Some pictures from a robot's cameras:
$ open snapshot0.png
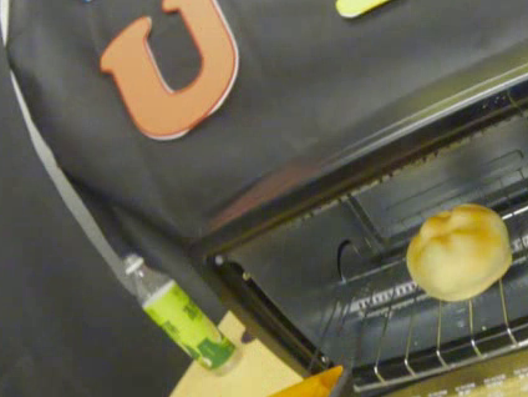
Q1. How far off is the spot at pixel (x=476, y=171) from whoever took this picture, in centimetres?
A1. 36.9

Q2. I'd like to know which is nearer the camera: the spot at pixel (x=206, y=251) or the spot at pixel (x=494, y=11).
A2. spot at pixel (x=206, y=251)

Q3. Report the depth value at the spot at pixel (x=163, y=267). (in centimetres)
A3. 87.2

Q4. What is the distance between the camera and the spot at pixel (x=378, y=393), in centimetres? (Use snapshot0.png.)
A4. 25.6

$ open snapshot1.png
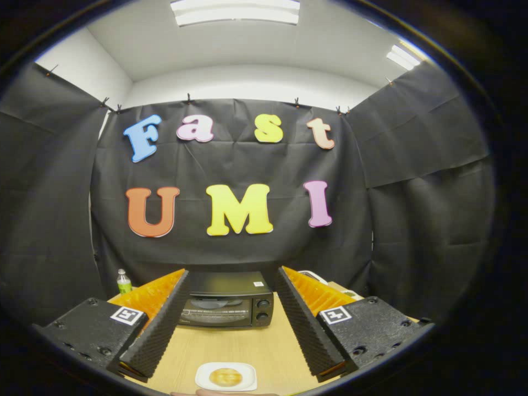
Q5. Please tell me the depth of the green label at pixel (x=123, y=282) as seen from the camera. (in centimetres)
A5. 46.3

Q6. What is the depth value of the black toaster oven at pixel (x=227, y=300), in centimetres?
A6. 43.7

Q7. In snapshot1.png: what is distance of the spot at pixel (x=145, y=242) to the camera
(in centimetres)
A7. 75.6

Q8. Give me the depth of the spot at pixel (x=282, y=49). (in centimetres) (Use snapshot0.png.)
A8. 62.3

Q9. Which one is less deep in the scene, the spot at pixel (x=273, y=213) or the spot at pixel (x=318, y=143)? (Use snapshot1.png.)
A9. spot at pixel (x=273, y=213)

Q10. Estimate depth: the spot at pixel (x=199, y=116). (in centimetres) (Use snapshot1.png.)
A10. 106.0

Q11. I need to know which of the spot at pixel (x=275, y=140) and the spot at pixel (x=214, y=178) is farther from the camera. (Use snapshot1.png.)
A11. spot at pixel (x=275, y=140)

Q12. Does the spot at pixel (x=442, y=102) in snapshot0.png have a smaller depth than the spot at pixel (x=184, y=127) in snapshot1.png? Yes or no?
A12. Yes.

